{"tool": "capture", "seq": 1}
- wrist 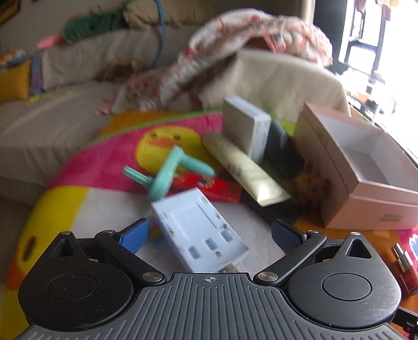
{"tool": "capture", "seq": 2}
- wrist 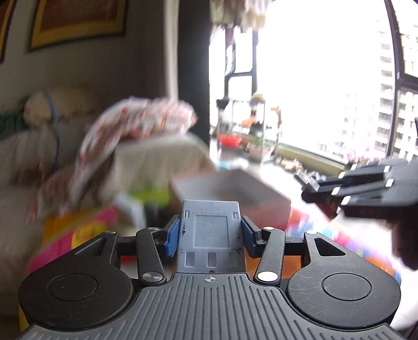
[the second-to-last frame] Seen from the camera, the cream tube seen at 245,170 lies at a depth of 193 millimetres.
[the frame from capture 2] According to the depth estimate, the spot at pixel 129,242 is 86 millimetres from the camera.
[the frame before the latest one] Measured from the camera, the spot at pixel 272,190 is 179 millimetres away.
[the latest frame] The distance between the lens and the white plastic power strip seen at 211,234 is 119 millimetres.
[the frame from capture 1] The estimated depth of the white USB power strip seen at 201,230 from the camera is 146 millimetres.
